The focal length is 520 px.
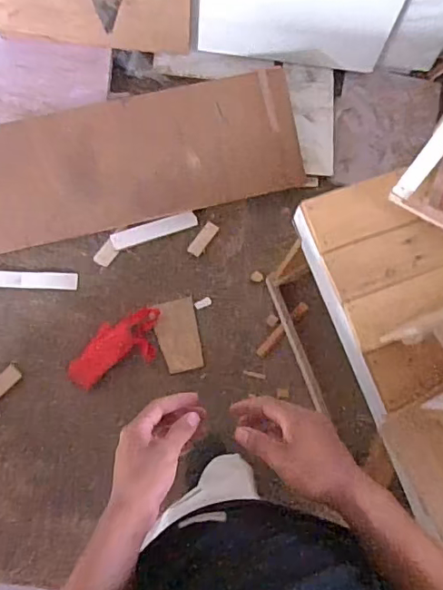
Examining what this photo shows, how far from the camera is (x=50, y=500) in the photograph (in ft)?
4.406

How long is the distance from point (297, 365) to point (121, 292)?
53.2cm

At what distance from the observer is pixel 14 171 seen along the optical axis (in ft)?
4.636

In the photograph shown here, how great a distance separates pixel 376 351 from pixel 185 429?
0.420 metres

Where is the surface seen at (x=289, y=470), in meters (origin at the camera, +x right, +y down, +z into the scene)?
(0.067, 0.173, 0.507)

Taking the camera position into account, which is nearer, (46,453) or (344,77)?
(46,453)

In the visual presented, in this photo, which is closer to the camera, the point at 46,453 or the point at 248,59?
the point at 46,453

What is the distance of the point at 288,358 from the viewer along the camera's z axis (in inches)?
55.81

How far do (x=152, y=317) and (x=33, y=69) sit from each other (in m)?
0.762

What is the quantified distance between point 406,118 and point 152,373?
1.052 metres

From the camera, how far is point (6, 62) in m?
1.443

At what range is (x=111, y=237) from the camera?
1.465 m

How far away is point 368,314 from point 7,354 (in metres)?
1.014

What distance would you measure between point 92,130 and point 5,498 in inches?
39.22

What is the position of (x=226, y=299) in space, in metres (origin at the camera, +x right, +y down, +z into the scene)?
(0.016, 0.015, 1.454)

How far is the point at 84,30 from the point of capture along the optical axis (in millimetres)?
1452

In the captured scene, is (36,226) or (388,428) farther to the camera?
(36,226)

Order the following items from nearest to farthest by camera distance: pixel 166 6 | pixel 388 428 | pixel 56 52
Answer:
pixel 388 428 < pixel 166 6 < pixel 56 52

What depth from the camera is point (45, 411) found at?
54.54 inches

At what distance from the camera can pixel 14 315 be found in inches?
56.98

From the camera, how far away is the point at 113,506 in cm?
49.4

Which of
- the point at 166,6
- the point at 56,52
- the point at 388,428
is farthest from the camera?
the point at 56,52

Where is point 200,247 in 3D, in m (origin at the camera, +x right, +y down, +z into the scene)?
(-0.058, -0.132, 1.459)
